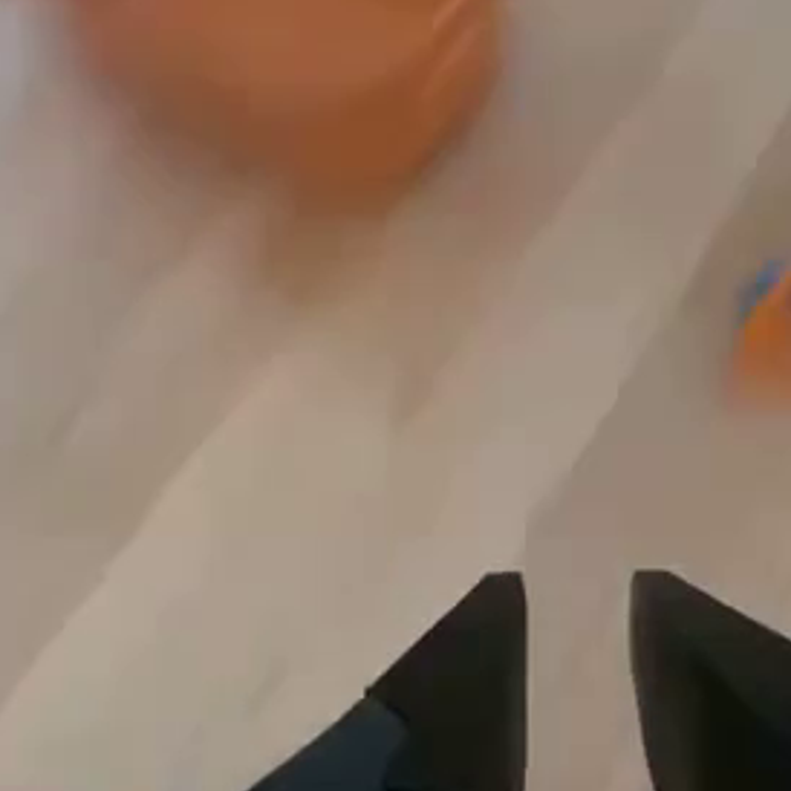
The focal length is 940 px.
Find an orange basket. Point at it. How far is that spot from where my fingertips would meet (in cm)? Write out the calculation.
Where the fingertips would meet: at (573, 628), depth ≈ 11.0 cm
Orange basket: at (301, 41), depth ≈ 32.2 cm
Forward = object depth - fingertip depth = 32.2 - 11.0 = 21.2 cm
Right of the fingertips ≈ -7.4 cm
Down from the fingertips ≈ -16.5 cm
Total distance = √(forward² + right² + down²) = √(21.2² + (-7.4)² + (-16.5)²) = 27.9 cm
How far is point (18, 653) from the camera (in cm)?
24.2
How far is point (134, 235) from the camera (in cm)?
29.5
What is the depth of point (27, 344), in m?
0.280
